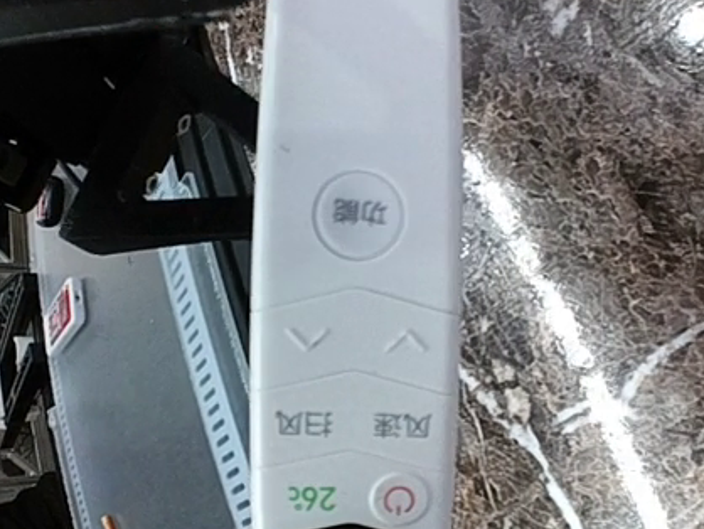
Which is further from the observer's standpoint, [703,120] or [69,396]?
[69,396]

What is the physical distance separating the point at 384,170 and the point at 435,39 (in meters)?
0.02

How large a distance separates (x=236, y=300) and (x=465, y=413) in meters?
0.17

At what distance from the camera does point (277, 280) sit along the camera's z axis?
2.98 inches

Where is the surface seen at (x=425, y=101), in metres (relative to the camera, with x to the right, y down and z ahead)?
(0.010, -0.022, 0.076)

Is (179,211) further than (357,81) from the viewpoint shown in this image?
Yes

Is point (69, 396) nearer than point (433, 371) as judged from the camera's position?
No

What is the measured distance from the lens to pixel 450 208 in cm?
7.5

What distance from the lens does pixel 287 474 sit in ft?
0.24

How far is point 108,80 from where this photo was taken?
152mm

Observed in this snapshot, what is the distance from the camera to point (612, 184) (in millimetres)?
187

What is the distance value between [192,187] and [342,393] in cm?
34.7

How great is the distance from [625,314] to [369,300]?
14.0cm

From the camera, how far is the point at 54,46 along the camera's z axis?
130mm

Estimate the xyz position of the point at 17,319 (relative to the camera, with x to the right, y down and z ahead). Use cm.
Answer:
(-49.8, 8.1, 76.0)

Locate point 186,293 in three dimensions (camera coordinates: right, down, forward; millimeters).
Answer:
(-117, 21, 396)

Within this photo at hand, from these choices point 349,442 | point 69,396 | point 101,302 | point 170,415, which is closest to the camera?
point 349,442

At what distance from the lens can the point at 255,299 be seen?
0.08 metres

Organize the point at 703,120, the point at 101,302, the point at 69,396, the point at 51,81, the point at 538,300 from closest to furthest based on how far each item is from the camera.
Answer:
the point at 51,81, the point at 703,120, the point at 538,300, the point at 101,302, the point at 69,396

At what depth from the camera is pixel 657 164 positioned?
0.573ft

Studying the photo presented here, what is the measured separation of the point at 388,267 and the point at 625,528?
163mm

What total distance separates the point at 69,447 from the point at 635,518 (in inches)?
24.77

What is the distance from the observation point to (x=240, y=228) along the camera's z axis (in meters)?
0.14
